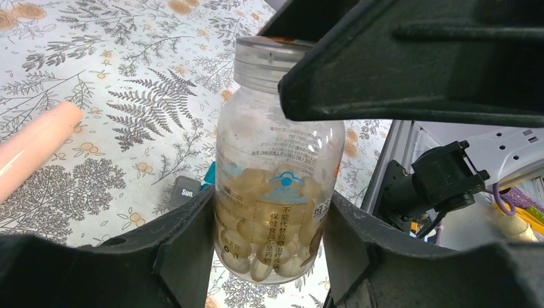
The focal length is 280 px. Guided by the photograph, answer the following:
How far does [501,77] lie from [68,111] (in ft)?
1.126

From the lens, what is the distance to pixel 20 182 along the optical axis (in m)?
0.242

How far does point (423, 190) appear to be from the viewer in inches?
16.44

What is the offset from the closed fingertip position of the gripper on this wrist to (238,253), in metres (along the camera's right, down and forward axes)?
(-0.011, 0.019, -0.040)

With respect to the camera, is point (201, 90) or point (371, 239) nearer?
point (371, 239)

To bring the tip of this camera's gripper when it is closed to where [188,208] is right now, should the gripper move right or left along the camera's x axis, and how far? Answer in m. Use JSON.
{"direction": "left", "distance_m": 0.030}

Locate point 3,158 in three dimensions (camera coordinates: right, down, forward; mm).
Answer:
(-228, 2, 231)

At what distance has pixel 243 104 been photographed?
9.3 centimetres

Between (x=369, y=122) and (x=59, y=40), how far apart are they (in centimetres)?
54.8

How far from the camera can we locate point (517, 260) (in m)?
0.034

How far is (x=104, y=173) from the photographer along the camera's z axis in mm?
291

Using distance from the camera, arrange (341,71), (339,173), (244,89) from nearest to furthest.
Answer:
(341,71)
(244,89)
(339,173)

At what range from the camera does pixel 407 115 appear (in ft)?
0.267

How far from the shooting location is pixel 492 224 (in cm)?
61.6

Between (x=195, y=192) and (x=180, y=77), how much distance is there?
0.200 meters

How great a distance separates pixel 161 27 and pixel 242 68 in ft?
1.441

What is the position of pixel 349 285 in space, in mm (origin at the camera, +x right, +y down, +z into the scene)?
(25, 43, 91)

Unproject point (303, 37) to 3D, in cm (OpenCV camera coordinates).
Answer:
(1.3, -5.0, 11.6)

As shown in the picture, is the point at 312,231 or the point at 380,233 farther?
the point at 312,231

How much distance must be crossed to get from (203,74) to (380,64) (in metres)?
0.406

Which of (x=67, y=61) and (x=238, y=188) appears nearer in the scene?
(x=238, y=188)

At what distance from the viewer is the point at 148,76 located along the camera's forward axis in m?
0.385

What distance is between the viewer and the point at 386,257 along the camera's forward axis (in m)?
0.063

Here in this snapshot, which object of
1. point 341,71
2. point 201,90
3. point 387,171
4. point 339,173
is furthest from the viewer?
point 387,171

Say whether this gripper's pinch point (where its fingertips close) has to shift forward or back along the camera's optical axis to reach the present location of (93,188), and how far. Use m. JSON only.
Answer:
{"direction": "forward", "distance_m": 0.130}

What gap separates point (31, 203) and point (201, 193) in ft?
0.741

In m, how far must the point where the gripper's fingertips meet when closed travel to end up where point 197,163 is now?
0.222
